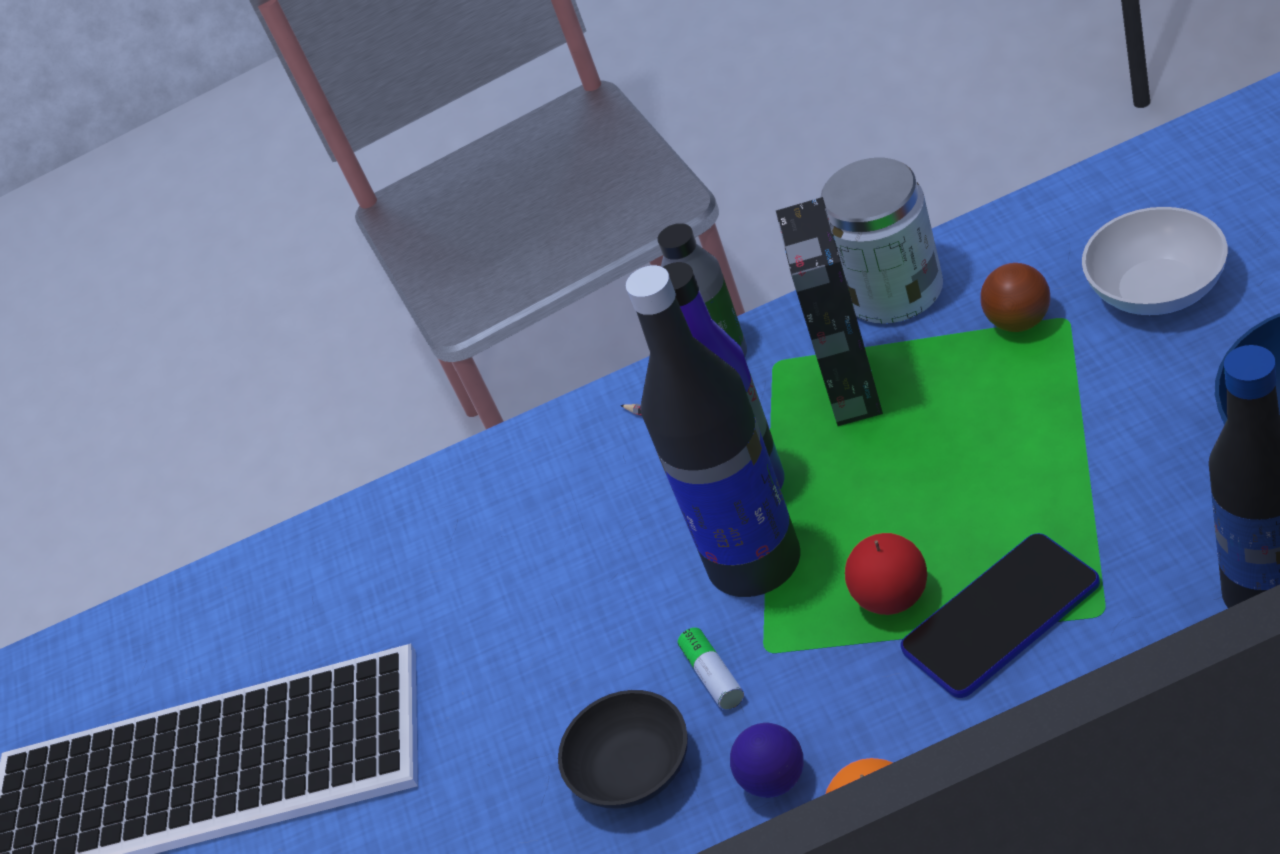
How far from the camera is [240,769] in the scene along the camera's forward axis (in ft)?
4.700

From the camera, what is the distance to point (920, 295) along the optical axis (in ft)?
5.121

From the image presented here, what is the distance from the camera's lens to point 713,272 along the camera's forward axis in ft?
5.041

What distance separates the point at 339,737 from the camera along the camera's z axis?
4.666 feet

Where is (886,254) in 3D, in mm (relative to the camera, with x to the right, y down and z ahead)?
(203, -142, 1520)

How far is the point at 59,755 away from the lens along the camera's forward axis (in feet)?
4.897

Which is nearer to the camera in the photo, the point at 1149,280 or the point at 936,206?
the point at 1149,280

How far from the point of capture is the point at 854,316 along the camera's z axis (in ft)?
4.706

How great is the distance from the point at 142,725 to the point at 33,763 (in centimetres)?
9.5

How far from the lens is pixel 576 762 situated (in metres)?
1.347

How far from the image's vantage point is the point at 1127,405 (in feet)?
4.747

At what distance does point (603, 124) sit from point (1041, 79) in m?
0.931

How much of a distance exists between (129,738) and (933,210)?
75.87 inches

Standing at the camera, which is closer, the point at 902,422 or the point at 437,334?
the point at 902,422

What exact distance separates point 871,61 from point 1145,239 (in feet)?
6.331

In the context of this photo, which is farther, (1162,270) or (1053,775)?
(1162,270)

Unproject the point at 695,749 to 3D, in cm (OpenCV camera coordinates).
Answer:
(4.0, 23.4, 134.2)
